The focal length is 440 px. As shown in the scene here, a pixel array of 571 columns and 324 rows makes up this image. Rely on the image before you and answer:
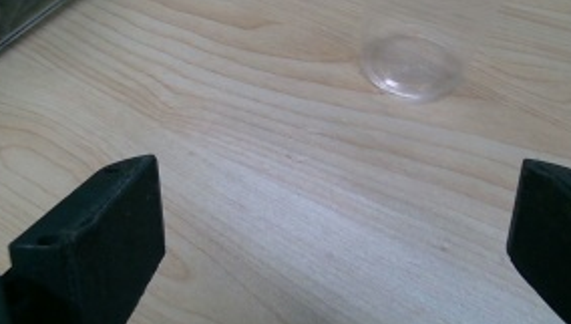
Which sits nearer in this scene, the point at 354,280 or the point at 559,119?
the point at 354,280

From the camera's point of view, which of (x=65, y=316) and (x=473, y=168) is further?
(x=473, y=168)

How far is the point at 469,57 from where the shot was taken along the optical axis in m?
0.179

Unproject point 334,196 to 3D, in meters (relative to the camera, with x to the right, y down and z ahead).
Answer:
(0.019, 0.013, 0.169)

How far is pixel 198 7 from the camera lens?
0.789 feet

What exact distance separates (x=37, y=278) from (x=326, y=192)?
0.386 feet

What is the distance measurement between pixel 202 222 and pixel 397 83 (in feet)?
0.337

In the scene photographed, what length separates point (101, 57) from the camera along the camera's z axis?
21.9 cm

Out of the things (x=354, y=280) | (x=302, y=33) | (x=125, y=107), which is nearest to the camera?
(x=354, y=280)

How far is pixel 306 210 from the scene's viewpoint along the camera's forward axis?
165 mm

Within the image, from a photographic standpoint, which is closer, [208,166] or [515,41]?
[208,166]

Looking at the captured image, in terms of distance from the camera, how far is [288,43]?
22.1 centimetres

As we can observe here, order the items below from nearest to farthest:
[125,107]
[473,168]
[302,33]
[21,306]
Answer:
[21,306] → [473,168] → [125,107] → [302,33]

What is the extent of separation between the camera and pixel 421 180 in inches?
6.76

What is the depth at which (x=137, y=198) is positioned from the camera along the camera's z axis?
0.086 metres

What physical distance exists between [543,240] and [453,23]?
0.332 feet

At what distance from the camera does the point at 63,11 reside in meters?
0.241

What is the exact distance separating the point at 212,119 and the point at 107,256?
12.4 centimetres

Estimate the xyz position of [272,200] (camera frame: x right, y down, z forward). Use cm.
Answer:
(-0.5, 1.5, 16.8)

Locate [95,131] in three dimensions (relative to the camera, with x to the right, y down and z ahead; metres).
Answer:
(-0.082, -0.013, 0.191)

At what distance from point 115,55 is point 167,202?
0.093 meters

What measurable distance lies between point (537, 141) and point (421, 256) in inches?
3.04

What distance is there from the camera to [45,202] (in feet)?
0.562
